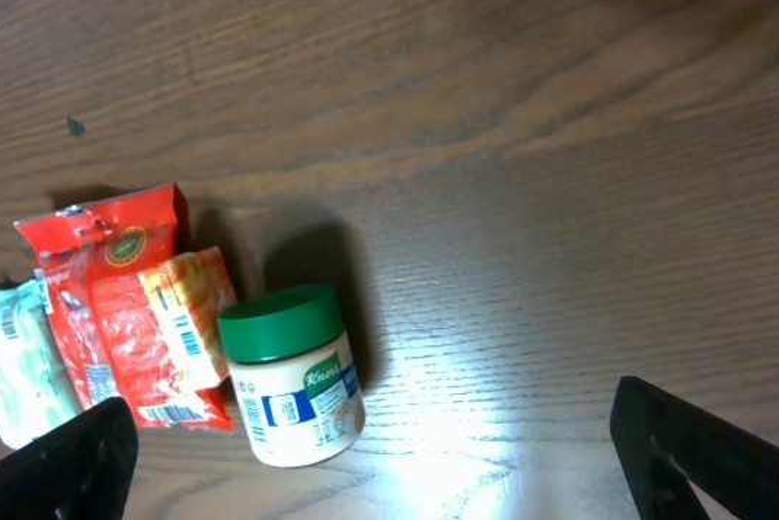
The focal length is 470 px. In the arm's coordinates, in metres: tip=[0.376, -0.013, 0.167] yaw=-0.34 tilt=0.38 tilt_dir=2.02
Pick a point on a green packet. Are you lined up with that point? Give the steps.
Green packet: at (5, 329)
Going straight down, the gripper lands at: (449, 268)
Gap right in the picture ≈ -0.311 m
Gap up in the picture ≈ -0.059 m
Picture right, in the arm's axes = (cos(yaw), sin(yaw)) = (cos(-0.34), sin(-0.34)) = (0.943, -0.333)
Picture up, in the arm's axes = (-sin(yaw), cos(yaw)) = (0.333, 0.943)
Move = gap right · picture right + gap up · picture up = -0.311 · (0.943, -0.333) + (-0.059) · (0.333, 0.943) = (-0.313, 0.048) m
Goal = tip + move = (0.376, -0.013) + (-0.313, 0.048) = (0.063, 0.035) m
Length of the move = √((-0.313)² + 0.048²) = 0.317 m
Lined up (within 0.02 m)? 0.317 ≥ 0.02, so no
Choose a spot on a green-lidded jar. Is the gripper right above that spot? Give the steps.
Green-lidded jar: at (283, 331)
Going straight down, the gripper lands at: (449, 268)
Gap right in the picture ≈ -0.074 m
Gap up in the picture ≈ -0.025 m
Picture right, in the arm's axes = (cos(yaw), sin(yaw)) = (cos(-0.34), sin(-0.34)) = (0.943, -0.333)
Picture up, in the arm's axes = (-sin(yaw), cos(yaw)) = (0.333, 0.943)
Move = gap right · picture right + gap up · picture up = -0.074 · (0.943, -0.333) + (-0.025) · (0.333, 0.943) = (-0.078, 0.001) m
Goal = tip + move = (0.376, -0.013) + (-0.078, 0.001) = (0.298, -0.012) m
Length of the move = √((-0.078)² + 0.001²) = 0.078 m
Lined up (within 0.02 m)? 0.078 ≥ 0.02, so no
